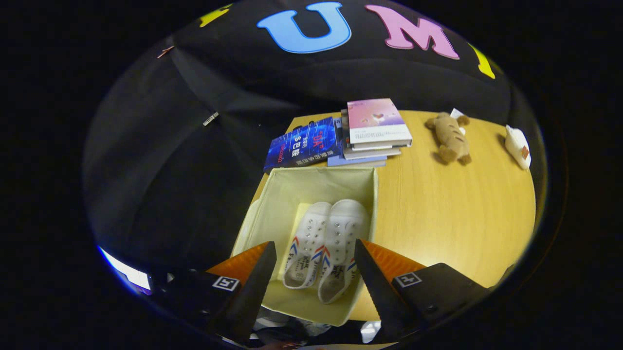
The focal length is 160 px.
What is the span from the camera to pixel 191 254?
1.752ft

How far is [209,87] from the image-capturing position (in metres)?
0.545

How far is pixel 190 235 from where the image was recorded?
56.1cm

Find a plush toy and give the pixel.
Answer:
[450, 138]

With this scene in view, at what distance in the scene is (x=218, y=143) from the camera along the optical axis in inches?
28.60

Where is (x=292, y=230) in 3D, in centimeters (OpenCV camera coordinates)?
(-5.9, 14.6, 39.6)

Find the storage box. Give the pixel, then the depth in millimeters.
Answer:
[272,214], 332 millimeters

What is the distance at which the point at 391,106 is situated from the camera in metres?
0.420

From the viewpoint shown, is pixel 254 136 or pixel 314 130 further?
pixel 254 136

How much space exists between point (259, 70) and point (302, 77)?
207mm

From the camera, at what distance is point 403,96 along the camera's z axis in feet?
1.623

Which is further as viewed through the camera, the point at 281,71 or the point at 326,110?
the point at 326,110

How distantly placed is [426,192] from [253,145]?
0.919 meters

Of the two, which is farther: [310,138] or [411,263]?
[310,138]

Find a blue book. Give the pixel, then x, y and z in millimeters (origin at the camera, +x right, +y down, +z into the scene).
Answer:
(301, 143), at (-44, -137, 491)

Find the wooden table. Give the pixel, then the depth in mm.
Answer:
[447, 209], 284 mm

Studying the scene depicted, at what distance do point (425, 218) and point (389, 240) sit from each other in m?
0.106

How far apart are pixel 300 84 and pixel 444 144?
2.030 feet

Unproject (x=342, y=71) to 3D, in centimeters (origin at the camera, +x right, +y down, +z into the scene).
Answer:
(10.6, -49.3, 47.7)

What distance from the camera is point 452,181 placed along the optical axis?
1.028ft

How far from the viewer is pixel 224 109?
678mm
